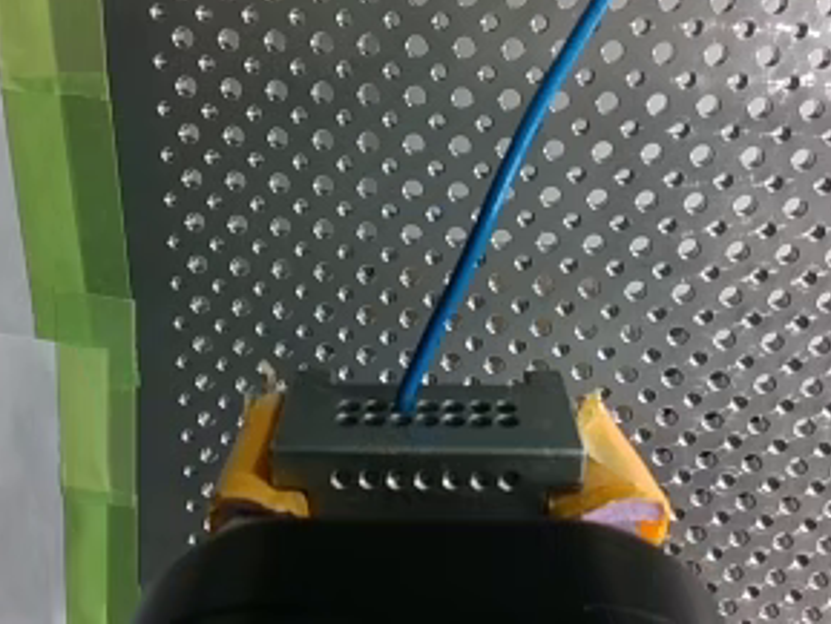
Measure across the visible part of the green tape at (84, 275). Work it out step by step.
Physical span ~ 4.9 cm
Edge pixels: (31, 281), (128, 271)
Apparent span = sqrt((128 - 31)**2 + (281 - 271)**2) = 98 px
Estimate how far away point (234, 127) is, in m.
0.379
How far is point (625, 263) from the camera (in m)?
0.378
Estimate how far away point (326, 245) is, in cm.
39.2
